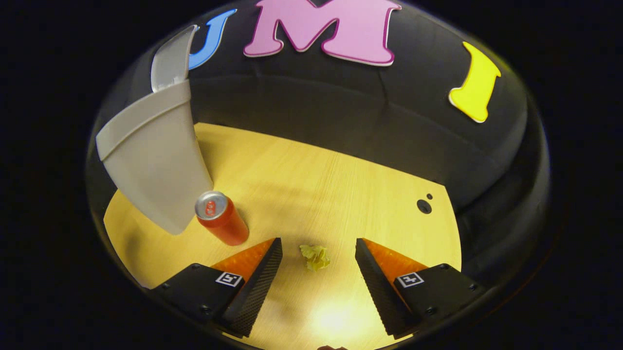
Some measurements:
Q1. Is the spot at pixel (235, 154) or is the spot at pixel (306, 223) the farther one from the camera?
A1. spot at pixel (235, 154)

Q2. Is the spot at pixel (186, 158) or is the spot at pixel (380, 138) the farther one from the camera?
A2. spot at pixel (380, 138)

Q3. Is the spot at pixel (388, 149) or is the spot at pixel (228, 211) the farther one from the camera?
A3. spot at pixel (388, 149)

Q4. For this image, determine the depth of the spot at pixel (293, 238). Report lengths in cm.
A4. 28.1

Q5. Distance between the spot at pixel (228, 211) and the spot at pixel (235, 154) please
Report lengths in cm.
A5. 29.9

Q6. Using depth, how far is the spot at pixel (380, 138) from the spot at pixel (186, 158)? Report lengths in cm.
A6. 52.4

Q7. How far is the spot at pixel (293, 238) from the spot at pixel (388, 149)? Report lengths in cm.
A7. 42.4

